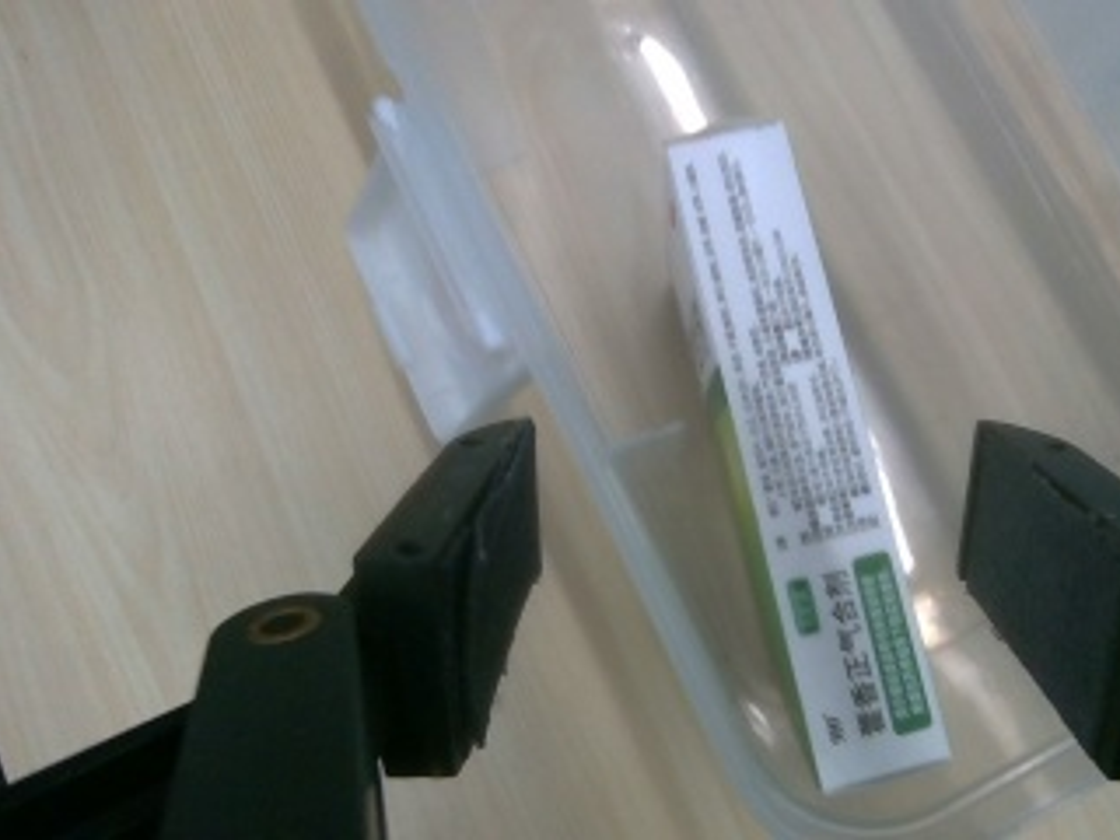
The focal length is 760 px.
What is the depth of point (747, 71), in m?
0.28
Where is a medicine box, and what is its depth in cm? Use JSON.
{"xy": [799, 488], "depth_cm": 15.7}
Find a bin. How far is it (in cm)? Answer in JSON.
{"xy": [537, 351], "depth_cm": 15.8}
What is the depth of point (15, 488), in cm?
25.1
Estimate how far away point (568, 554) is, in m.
0.25
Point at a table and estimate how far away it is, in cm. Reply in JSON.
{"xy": [134, 278], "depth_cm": 26.1}
